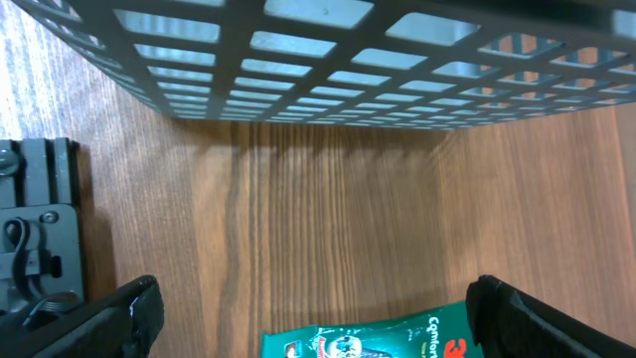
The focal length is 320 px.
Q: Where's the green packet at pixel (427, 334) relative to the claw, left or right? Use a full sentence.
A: The lateral correction needed for the green packet at pixel (427, 334) is to the right.
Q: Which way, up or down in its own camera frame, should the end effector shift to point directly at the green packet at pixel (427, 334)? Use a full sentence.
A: In the wrist camera frame, the gripper points at the green packet at pixel (427, 334) by going down.
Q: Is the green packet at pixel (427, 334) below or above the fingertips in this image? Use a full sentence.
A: In the image, the green packet at pixel (427, 334) is below the fingertips.
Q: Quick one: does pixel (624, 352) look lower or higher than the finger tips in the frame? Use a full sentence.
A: In the frame, pixel (624, 352) appears lower than the finger tips.
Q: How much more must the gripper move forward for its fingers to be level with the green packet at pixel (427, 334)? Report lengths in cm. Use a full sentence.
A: The forward distance from the fingertips along the tool axis to the green packet at pixel (427, 334) is 16.5 cm.
